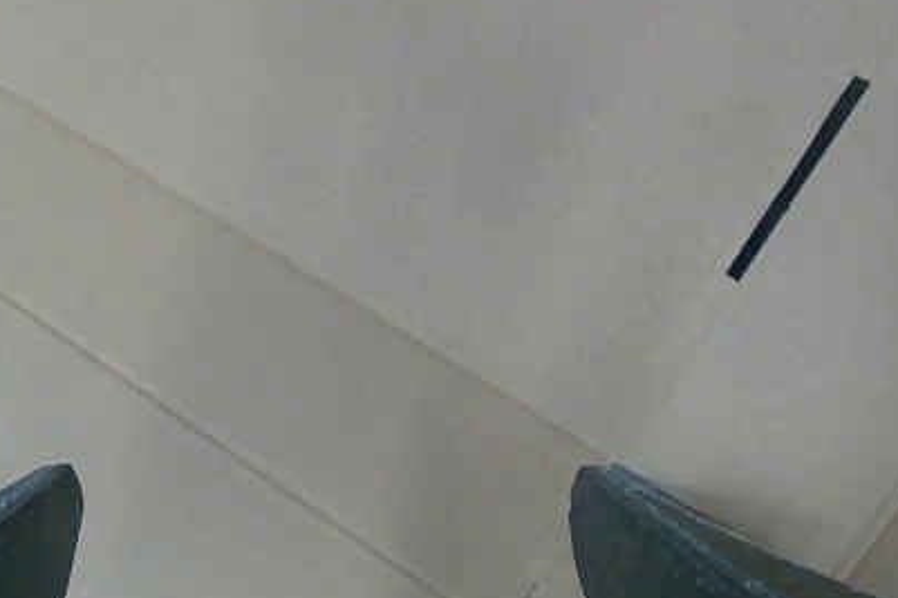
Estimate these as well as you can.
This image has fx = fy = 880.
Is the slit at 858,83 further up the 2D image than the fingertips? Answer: yes
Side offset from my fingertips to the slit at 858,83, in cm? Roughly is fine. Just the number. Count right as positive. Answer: +16
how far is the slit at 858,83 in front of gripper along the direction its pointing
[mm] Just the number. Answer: 146
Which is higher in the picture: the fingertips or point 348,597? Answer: the fingertips
